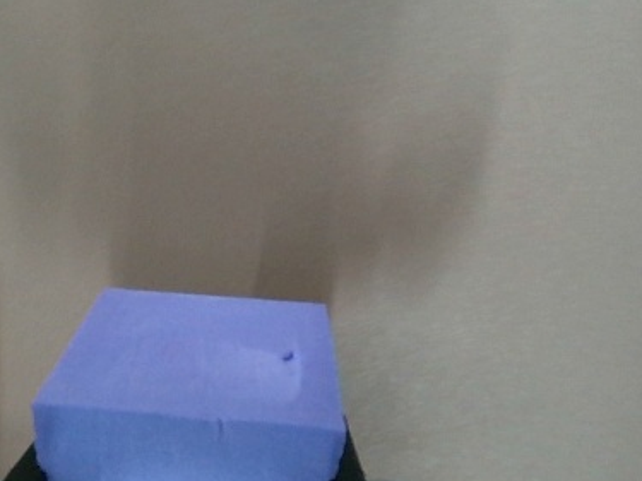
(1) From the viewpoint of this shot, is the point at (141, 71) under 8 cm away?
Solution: nope
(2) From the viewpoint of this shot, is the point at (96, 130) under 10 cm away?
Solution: nope
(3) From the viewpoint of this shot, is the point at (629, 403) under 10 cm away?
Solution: nope
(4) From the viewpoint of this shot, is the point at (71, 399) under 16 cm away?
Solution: yep
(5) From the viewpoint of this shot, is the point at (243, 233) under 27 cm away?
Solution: yep
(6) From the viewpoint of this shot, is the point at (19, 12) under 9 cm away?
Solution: nope
